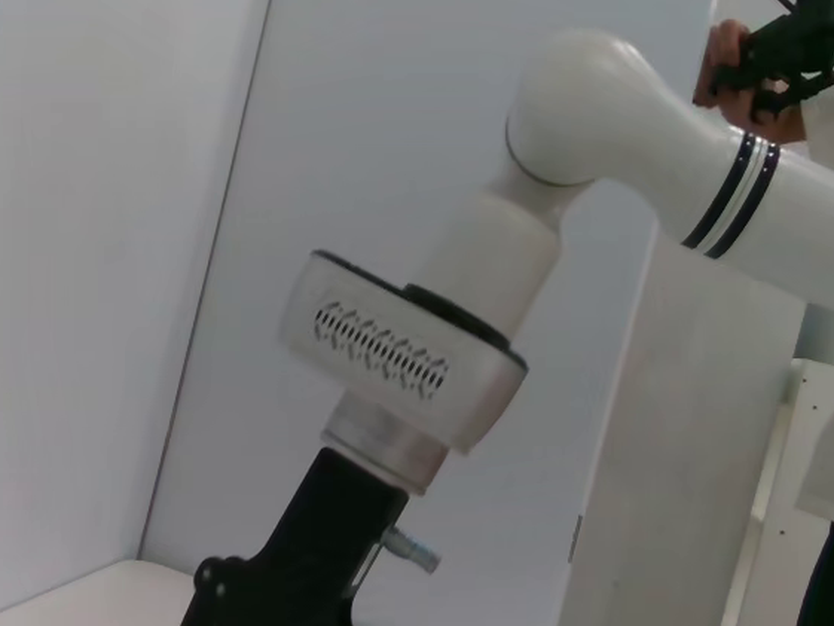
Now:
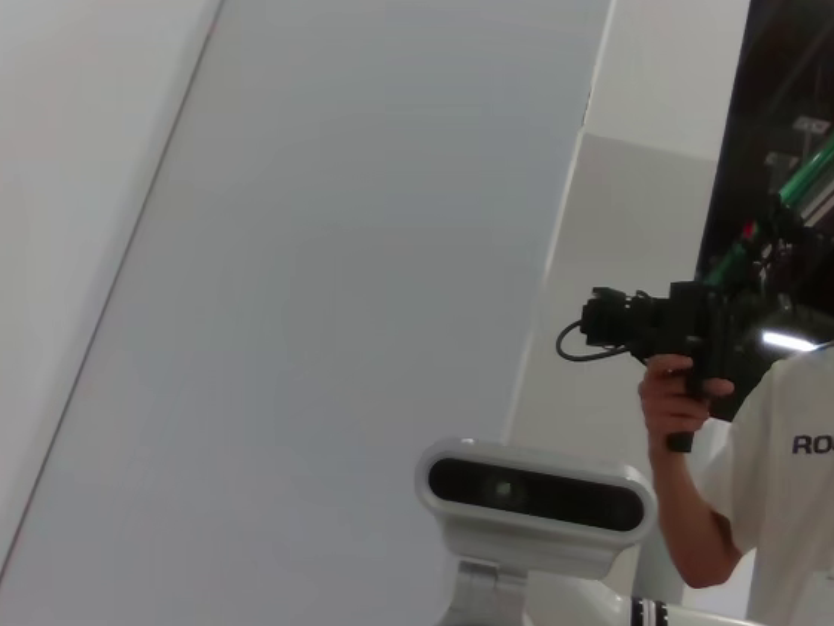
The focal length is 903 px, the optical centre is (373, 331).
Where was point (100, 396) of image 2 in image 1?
[257, 171]
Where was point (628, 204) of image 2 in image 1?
out of view
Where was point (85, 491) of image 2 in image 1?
[255, 261]
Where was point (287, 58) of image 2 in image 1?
out of view
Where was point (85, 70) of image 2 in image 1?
out of view
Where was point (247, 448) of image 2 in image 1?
[401, 214]
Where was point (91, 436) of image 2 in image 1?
[254, 210]
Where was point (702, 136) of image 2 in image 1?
out of view
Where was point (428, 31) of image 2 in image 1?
out of view
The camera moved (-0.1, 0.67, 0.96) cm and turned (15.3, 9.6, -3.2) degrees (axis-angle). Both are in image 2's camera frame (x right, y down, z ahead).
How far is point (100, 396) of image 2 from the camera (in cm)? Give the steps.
In image 1: (257, 171)
Lens distortion: small
Without the rotation = (257, 171) rotated by (-15.3, -9.6, 3.2) degrees = (103, 402)
Disparity in y = 402 − 396 = 6 px, too small to triangulate
Estimated depth ≈ 81.6 cm
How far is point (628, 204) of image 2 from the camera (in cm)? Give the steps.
In image 1: out of view, so can't triangulate
Estimated depth ≈ 202.5 cm
